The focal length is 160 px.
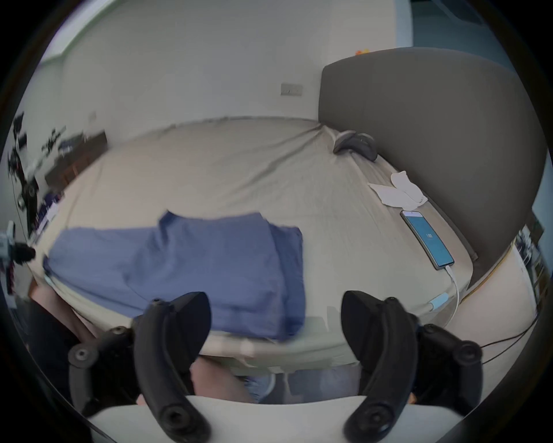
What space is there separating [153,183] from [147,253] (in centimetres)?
27.7

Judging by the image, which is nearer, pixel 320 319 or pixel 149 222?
pixel 320 319

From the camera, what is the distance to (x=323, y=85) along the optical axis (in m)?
0.94

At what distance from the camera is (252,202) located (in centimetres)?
31.1

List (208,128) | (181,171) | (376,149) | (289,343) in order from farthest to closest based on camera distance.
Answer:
(208,128) → (376,149) → (181,171) → (289,343)

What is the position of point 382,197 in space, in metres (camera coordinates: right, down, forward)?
(0.252, -0.057, 0.332)

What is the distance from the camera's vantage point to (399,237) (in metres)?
0.25

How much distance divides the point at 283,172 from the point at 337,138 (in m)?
0.28

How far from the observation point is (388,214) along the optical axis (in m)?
0.30

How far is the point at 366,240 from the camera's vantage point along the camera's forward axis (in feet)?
0.81

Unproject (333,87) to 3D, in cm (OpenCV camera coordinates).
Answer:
(37.4, -88.0, 78.8)

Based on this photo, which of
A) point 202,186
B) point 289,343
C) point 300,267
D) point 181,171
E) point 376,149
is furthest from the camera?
point 376,149

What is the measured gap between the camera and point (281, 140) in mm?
618

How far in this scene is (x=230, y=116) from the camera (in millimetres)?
1143

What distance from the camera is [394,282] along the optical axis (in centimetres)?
18.9

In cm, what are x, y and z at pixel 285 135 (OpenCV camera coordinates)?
(4.2, -38.8, 67.3)

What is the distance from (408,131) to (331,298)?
0.56 m

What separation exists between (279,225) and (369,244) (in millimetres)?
153

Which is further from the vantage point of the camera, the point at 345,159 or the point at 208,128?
the point at 208,128

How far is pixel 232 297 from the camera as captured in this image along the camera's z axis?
0.17 meters

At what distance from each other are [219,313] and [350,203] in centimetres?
30.2

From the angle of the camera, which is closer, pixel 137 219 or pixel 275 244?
pixel 275 244

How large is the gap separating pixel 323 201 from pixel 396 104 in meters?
0.50
